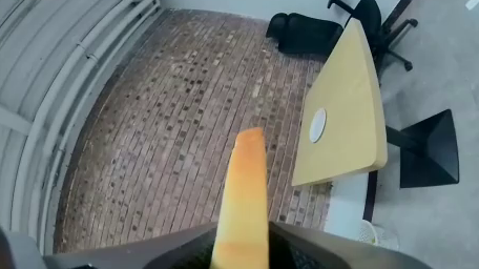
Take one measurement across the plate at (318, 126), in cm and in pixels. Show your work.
Real size ≈ 16.6 cm
Edges: (313, 143), (322, 107)
Size in pixels = √((322 - 313)² + (143 - 107)²) = 37 px
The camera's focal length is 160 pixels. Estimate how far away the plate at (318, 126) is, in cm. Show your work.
Depth = focal length · real size / size in pixels = 160 · 16.6 / 37 = 71.8 cm
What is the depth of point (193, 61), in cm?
131.3
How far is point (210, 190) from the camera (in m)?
1.034
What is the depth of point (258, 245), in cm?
7.5
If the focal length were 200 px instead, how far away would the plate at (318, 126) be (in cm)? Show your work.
Depth = focal length · real size / size in pixels = 200 · 16.6 / 37 = 89.7 cm
